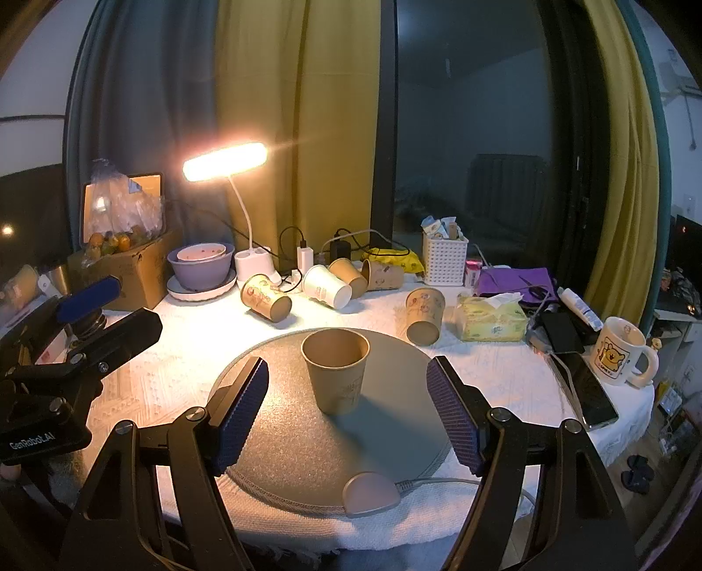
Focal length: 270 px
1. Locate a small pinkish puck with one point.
(370, 493)
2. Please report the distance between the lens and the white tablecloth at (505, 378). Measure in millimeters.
Approx. 330 mm.
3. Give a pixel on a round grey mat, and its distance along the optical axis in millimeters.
(285, 444), 247 mm
